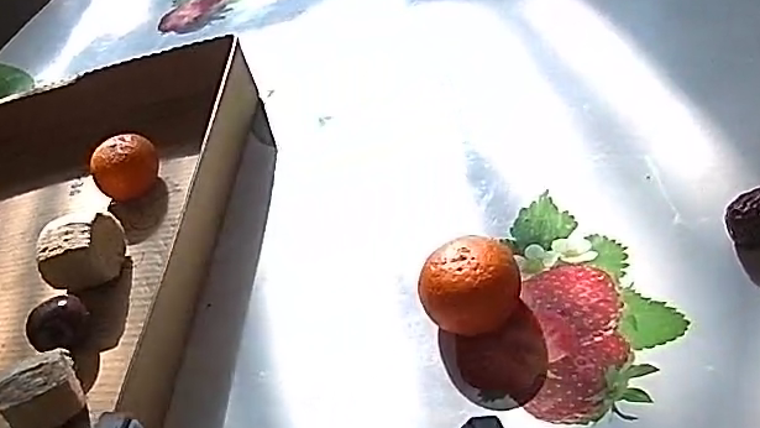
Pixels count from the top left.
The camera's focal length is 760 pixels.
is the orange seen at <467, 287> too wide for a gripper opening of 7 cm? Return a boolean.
False

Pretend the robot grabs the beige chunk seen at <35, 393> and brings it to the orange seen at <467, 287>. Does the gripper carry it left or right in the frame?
Right.

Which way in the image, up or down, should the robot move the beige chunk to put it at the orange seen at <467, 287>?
Up.

